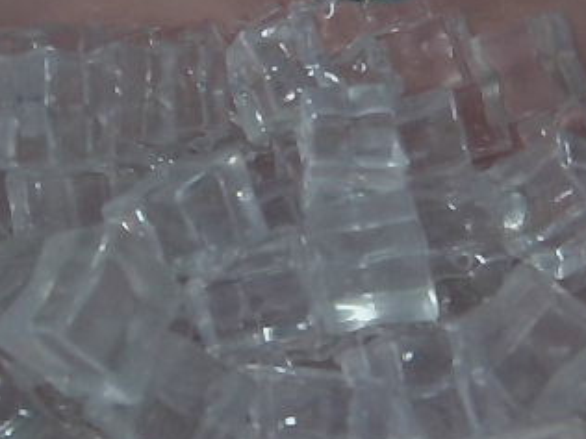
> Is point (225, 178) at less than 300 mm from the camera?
Yes
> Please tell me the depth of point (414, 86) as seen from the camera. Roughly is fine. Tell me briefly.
It's about 235 mm away.
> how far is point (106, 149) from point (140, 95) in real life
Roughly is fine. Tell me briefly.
About 18 mm apart.
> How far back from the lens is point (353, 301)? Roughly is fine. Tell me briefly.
About 187 mm.
